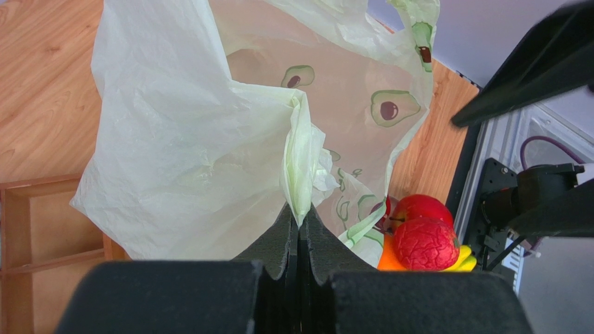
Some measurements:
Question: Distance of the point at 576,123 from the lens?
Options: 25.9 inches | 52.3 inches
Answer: 25.9 inches

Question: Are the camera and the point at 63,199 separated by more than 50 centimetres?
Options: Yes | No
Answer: No

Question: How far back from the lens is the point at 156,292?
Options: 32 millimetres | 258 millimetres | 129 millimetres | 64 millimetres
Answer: 32 millimetres

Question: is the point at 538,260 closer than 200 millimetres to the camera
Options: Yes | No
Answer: No

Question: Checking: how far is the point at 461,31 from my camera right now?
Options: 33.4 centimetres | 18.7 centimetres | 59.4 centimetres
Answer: 59.4 centimetres

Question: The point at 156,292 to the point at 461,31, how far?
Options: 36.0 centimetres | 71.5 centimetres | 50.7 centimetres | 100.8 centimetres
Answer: 71.5 centimetres

